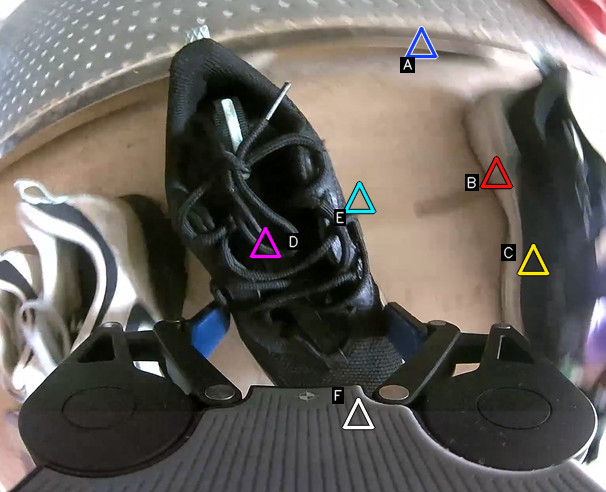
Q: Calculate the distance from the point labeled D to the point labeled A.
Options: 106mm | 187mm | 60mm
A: 187mm
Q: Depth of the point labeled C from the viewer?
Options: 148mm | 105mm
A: 148mm
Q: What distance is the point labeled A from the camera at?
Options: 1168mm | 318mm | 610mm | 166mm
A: 166mm
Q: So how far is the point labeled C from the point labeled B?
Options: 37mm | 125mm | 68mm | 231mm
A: 68mm
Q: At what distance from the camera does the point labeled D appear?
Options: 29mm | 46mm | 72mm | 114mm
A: 114mm
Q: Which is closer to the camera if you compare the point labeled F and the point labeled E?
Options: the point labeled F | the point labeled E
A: the point labeled F
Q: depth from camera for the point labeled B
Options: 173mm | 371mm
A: 173mm
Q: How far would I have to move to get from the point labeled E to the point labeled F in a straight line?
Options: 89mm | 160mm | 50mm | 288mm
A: 160mm
